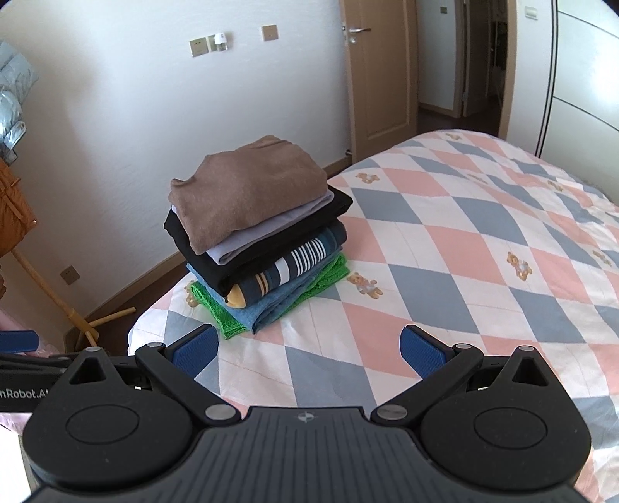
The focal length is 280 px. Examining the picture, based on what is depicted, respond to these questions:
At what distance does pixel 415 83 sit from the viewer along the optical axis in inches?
75.67

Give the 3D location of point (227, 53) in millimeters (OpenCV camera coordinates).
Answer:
(-386, -1011, 1094)

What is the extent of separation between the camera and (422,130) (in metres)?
2.526

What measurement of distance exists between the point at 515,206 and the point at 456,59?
9.629 feet

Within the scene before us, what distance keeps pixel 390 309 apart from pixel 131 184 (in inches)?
48.75

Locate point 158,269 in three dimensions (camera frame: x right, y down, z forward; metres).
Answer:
(-0.811, 0.044, 1.432)

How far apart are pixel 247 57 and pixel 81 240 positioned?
1.217 m

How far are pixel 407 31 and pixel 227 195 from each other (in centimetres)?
219.8

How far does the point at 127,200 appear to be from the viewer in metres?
1.156

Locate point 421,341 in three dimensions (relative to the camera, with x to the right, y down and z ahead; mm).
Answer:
(48, 33, 111)

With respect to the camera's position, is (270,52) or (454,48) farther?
(454,48)

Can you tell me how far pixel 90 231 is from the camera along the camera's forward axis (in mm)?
1078

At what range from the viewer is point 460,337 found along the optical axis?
1.529ft

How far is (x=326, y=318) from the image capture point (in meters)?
0.504

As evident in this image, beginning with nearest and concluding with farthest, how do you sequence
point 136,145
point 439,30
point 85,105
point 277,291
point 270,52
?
point 277,291, point 85,105, point 136,145, point 270,52, point 439,30

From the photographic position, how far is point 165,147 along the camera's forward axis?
1.164 meters

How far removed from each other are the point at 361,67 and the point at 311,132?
1.860ft

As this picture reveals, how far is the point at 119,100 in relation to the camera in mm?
895

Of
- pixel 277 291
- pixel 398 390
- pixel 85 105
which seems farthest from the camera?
pixel 85 105

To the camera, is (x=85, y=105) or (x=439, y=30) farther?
(x=439, y=30)

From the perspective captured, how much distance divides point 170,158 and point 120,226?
0.407 meters

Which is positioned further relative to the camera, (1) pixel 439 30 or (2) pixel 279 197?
(1) pixel 439 30

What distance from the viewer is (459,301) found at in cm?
51.0
